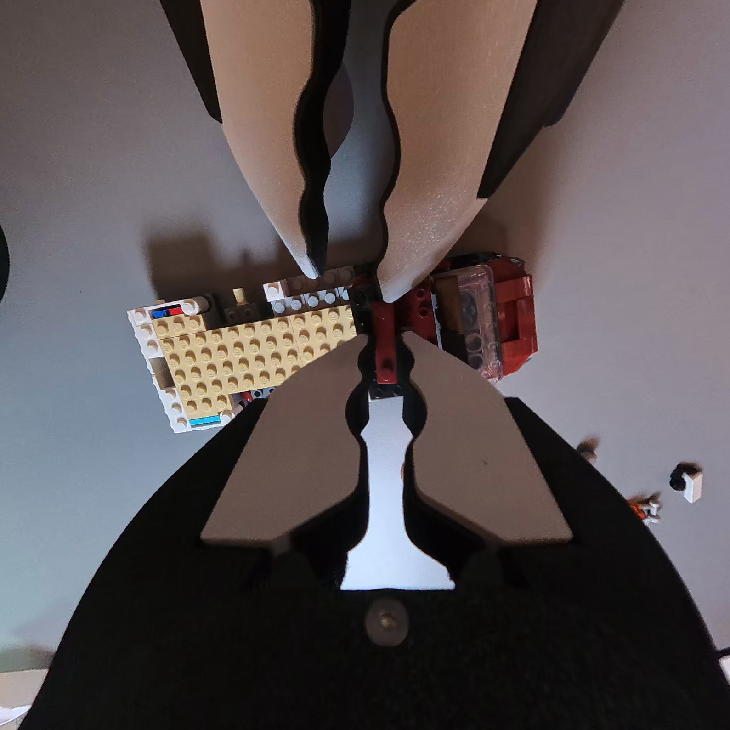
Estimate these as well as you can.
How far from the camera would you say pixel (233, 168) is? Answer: 17.5 cm
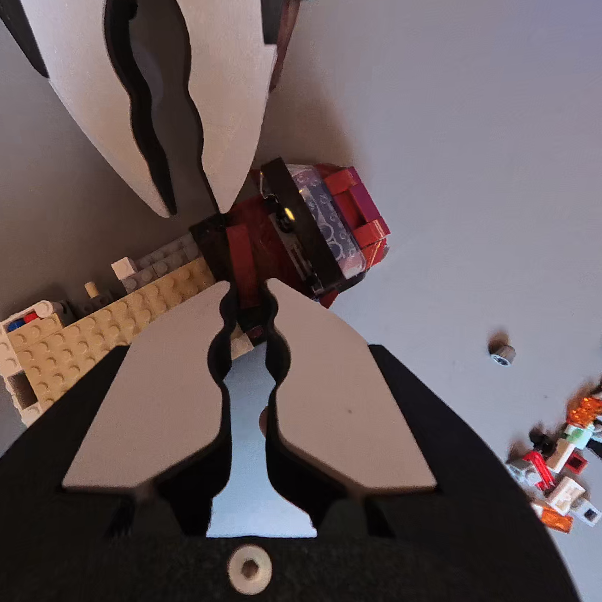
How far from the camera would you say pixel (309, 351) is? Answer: 9.5 cm
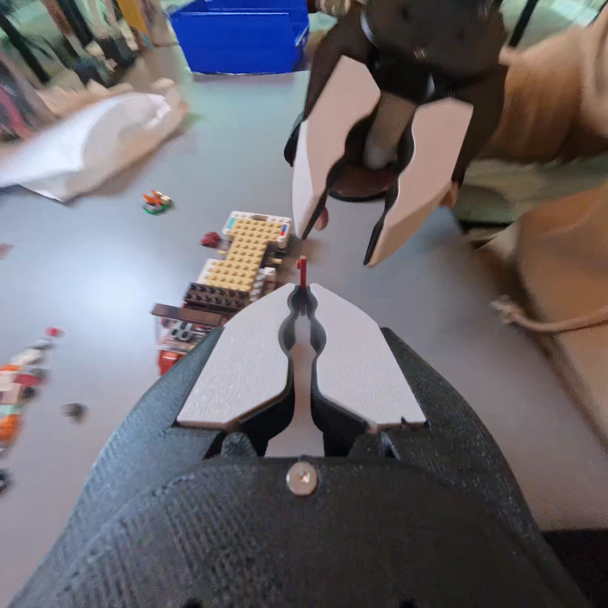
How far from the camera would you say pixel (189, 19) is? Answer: 55.8 cm
